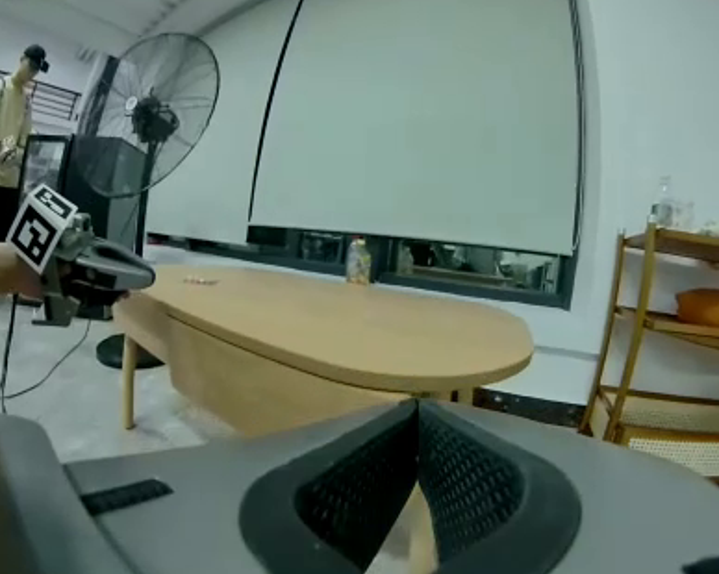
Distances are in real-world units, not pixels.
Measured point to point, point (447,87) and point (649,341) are 132.1 cm apart.
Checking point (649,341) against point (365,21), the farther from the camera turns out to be point (365,21).
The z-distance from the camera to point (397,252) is 141.1 cm.
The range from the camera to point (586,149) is 77.7 cm.
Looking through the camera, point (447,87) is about 105.1 cm away.
